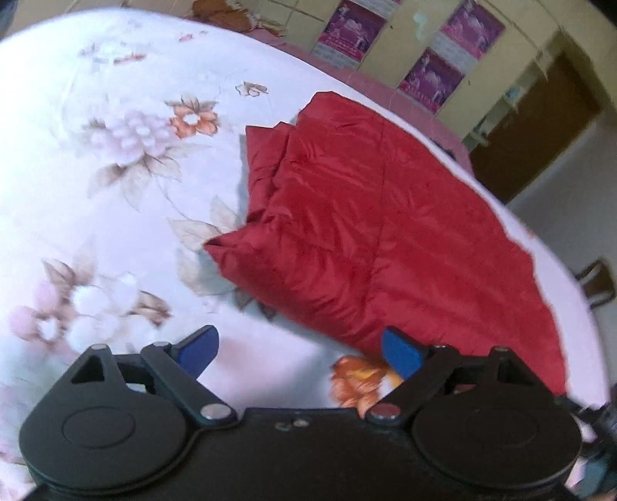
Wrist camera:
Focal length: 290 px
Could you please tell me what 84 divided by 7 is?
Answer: It is 12
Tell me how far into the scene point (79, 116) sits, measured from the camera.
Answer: 0.180 metres, roughly.
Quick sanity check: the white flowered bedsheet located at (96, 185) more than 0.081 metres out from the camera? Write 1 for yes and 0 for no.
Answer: 1
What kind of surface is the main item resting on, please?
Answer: A white floral-patterned cloth
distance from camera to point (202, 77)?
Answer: I'd say 0.292 metres.
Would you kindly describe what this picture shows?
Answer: A black gripper with blue-lined tips is held in front of a red, padded piece of fabric lying on a white cloth with a flower pattern.
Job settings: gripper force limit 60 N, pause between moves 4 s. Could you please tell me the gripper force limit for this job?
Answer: The gripper force limit is 60 N.
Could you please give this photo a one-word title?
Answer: Folding
